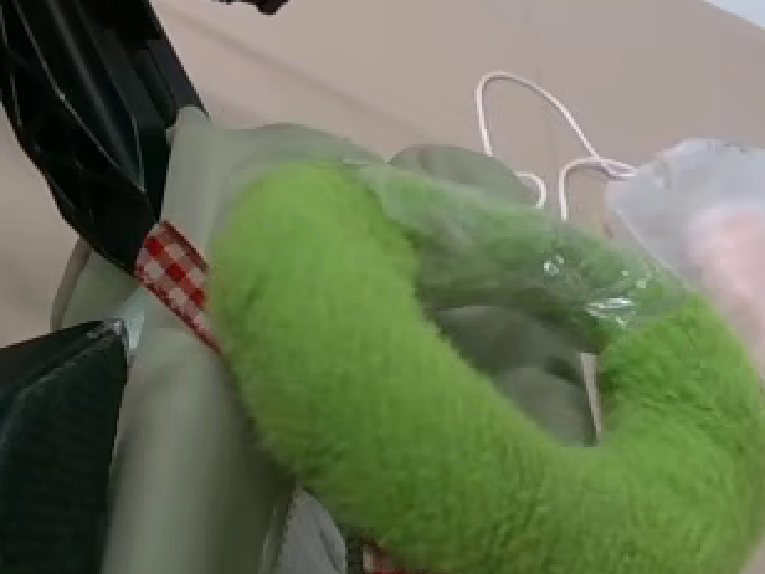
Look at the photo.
How wide must the gripper open to fit around the lime-green plush keychain?
around 67 mm

distance from camera to the lime-green plush keychain?
around 99 mm

How far does the camera sit from the red-and-white checked ribbon seen at x=170, y=267?
around 120 mm

